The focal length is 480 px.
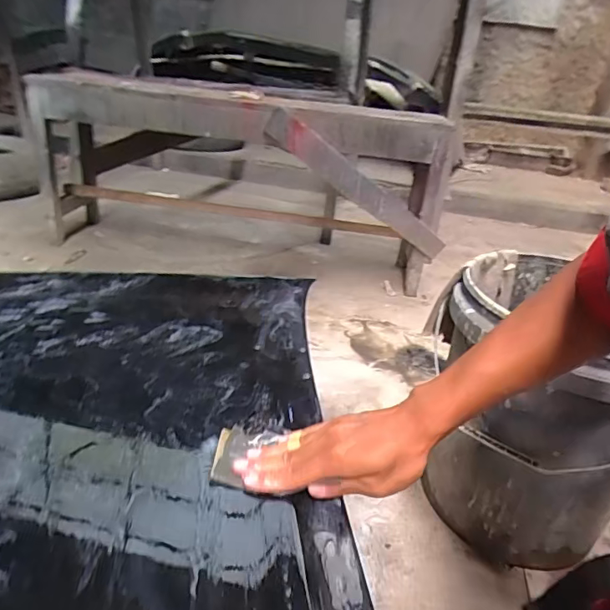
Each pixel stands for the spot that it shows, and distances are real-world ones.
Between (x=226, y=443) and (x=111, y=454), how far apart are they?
0.102 meters

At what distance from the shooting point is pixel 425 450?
40.5 cm

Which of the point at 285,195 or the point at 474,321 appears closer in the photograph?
the point at 474,321

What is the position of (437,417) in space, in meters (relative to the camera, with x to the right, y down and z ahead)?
(0.113, 0.096, 0.405)

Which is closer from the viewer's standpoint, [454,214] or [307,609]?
[307,609]

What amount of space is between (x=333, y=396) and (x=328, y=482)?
58.1cm

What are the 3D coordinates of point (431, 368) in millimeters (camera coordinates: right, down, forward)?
(297, 148, 1116)

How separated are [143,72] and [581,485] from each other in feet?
8.251

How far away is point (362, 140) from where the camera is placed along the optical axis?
1.283 m

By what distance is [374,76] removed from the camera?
265.6cm

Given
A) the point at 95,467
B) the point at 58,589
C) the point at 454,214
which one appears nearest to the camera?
the point at 58,589

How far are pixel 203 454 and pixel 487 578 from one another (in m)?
0.470

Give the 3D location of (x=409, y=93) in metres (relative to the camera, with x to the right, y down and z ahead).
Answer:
(0.581, -1.174, 2.635)

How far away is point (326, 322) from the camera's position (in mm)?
1257

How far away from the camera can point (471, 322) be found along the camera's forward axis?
0.591 metres

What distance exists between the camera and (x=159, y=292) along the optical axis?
2.506ft

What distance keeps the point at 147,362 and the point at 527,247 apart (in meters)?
2.281

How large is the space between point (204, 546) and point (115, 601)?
6.8cm

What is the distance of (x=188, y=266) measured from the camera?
1.538 m

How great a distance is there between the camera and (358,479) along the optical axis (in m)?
0.400

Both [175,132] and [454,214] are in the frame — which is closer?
[175,132]

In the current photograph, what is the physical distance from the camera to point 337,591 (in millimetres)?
343

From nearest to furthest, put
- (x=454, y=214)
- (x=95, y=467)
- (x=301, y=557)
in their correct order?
(x=301, y=557), (x=95, y=467), (x=454, y=214)
